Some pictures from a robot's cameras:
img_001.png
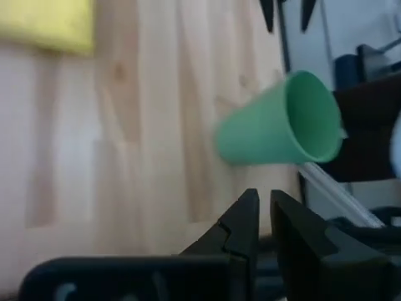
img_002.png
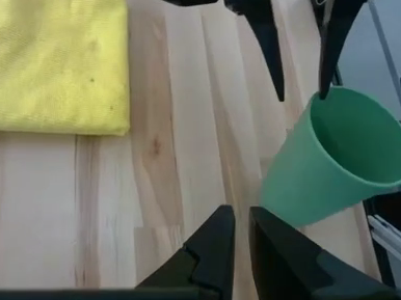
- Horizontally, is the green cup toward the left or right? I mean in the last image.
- Right.
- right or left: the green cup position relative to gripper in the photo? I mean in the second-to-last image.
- Right.
